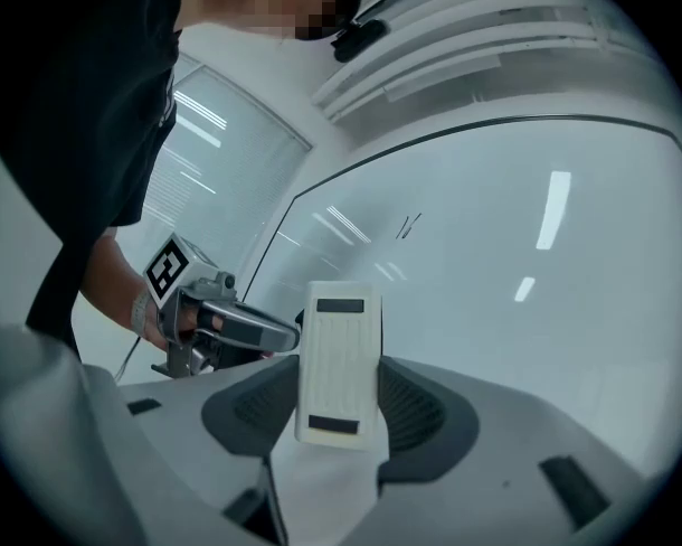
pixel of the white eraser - 339,363
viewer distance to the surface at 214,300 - 7 in
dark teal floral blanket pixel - Can't see any dark teal floral blanket
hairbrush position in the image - No hairbrush visible
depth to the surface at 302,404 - 3 in
